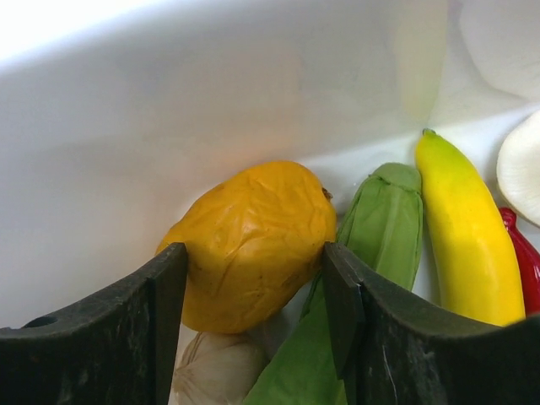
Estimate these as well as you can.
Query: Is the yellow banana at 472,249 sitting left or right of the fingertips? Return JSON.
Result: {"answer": "right"}
